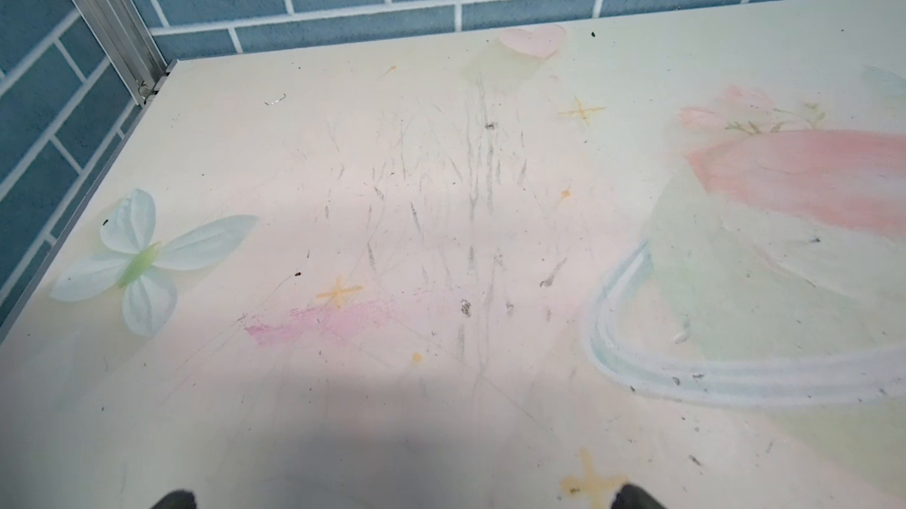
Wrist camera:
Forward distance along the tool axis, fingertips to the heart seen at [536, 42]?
0.311 meters.
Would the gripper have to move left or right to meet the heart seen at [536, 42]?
Right.
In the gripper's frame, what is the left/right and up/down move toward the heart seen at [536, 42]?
Right by 0.105 meters, up by 0.067 meters.
